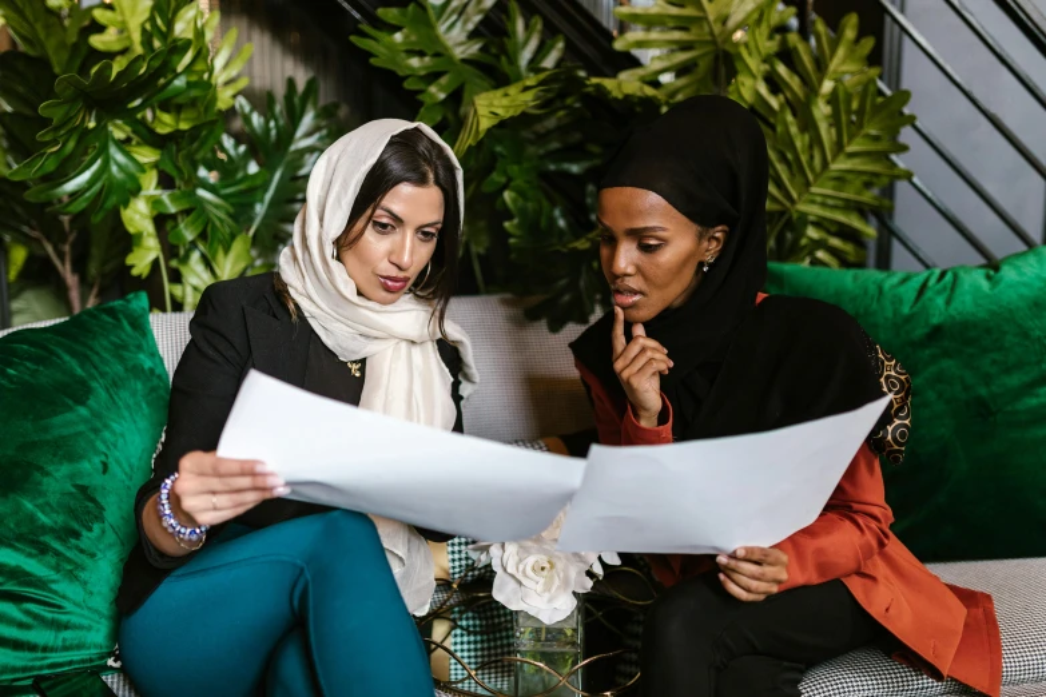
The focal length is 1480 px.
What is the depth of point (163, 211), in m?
2.47
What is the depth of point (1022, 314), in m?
2.18
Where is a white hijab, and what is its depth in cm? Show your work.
Location: (376, 323)
Edge pixels: (339, 139), (424, 612)
Apparent size = sqrt((424 - 339)**2 + (612 - 139)**2) = 481 px
True size ~ 63.3 cm
Distance = focal length * true size / apparent size = 1480 * 63.3 / 481 = 194.8 cm
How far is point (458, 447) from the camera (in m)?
1.45
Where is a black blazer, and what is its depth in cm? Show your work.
Location: (210, 399)
Edge pixels: (119, 608), (285, 306)
Apparent size = sqrt((285 - 119)**2 + (608 - 306)**2) = 345 px
True size ~ 43.5 cm
Distance = focal length * true size / apparent size = 1480 * 43.5 / 345 = 186.6 cm
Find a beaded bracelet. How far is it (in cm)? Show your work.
Location: (172, 521)
Edge pixels: (160, 485), (195, 549)
Apparent size = sqrt((195 - 160)**2 + (549 - 485)**2) = 73 px
True size ~ 8.2 cm
Distance = focal length * true size / apparent size = 1480 * 8.2 / 73 = 166.2 cm
